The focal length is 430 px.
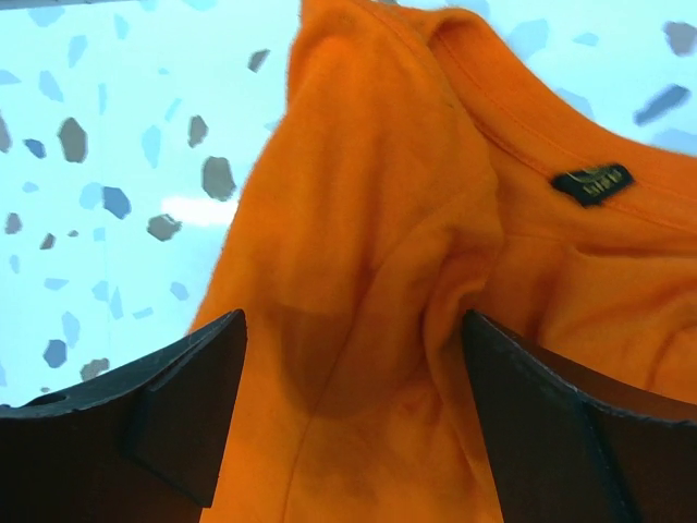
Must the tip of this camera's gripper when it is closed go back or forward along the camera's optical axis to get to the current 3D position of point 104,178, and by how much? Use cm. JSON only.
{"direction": "forward", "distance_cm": 3.1}

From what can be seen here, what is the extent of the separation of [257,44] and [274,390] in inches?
4.99

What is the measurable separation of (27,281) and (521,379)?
0.217m

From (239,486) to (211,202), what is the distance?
10.8cm

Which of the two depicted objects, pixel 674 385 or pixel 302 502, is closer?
pixel 674 385

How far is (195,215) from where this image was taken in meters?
0.174

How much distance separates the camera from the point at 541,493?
8.6 centimetres

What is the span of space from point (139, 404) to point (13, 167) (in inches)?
6.94

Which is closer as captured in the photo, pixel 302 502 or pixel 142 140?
pixel 302 502

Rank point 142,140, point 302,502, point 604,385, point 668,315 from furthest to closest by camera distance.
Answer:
point 142,140 > point 302,502 > point 668,315 > point 604,385

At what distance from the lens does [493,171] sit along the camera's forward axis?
13.3 cm

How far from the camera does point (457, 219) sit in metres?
0.131

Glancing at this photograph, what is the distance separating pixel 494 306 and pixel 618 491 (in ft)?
0.273

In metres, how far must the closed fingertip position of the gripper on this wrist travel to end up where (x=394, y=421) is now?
0.039

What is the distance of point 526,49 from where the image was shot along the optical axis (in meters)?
0.139

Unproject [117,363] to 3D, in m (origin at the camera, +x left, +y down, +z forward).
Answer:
(0.109, 0.043, 0.193)

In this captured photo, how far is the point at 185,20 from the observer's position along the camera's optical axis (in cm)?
16.3

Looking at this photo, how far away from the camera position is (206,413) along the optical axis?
4.29 inches

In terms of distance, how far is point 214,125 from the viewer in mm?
167

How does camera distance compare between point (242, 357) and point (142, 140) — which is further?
point (142, 140)

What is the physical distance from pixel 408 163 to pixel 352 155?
1.8cm

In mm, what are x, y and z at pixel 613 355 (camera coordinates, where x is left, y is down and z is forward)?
(-79, 27, 131)

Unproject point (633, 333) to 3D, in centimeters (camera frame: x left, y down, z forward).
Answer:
(-8.5, 2.0, 13.0)

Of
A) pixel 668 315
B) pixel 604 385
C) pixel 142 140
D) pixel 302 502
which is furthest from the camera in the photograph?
pixel 142 140

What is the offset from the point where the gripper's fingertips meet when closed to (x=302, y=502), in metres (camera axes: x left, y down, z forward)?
(0.018, 0.066, 0.003)

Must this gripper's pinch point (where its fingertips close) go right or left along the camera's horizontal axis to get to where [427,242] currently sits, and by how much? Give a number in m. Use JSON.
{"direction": "right", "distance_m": 0.023}

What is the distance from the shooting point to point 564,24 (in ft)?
0.444
